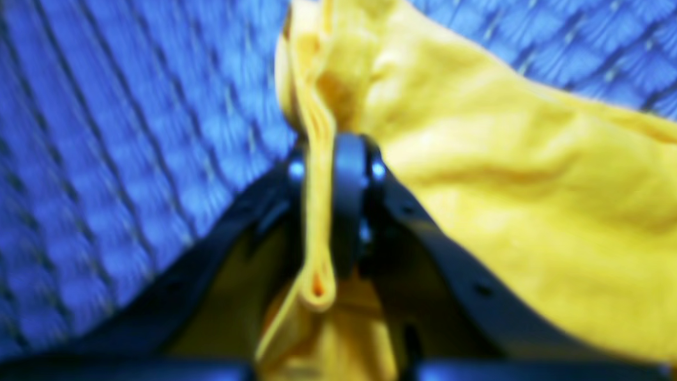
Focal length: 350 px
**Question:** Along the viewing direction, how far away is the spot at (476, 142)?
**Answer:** 0.15 m

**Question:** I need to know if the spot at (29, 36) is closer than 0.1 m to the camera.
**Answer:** nope

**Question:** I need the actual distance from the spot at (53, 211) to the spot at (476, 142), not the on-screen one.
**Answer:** 0.23 m

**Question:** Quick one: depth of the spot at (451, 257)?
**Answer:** 0.07 m

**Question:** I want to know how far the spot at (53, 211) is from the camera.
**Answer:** 0.20 m

